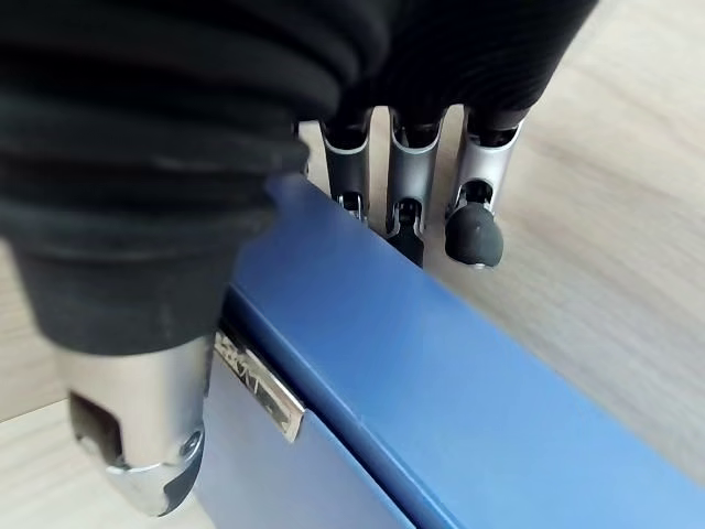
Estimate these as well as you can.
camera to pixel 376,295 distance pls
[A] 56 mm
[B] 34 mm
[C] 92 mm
C
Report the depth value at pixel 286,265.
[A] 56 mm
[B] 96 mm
B
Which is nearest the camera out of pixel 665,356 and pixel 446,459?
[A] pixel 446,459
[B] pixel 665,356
A
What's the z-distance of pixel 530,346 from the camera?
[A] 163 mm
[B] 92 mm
A
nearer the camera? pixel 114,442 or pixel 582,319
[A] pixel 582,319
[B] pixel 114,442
B
